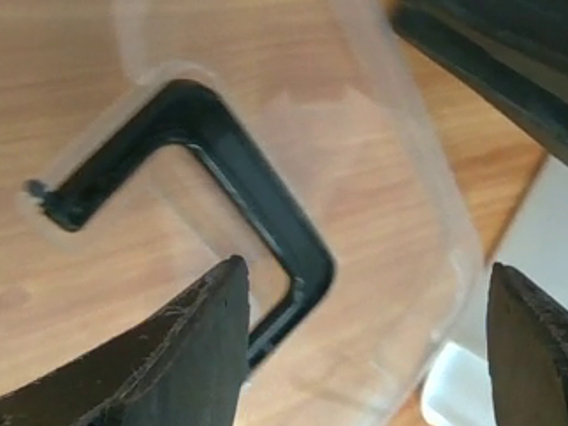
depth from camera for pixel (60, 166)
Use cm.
16.9 cm
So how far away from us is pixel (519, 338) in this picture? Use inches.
4.4 in
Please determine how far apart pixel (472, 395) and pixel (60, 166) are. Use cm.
17.9 cm
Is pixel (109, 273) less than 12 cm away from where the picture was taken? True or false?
false
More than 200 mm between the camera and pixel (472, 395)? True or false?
true
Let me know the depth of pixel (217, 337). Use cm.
11.9 cm
